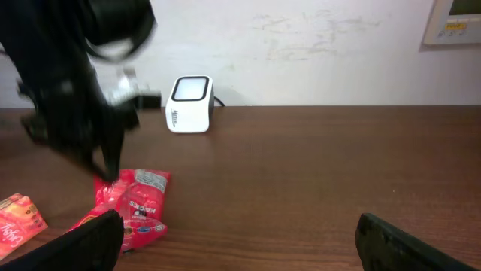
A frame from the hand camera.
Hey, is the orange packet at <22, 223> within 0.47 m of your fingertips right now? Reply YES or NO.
YES

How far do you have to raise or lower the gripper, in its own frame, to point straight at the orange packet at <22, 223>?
down: 0.141 m

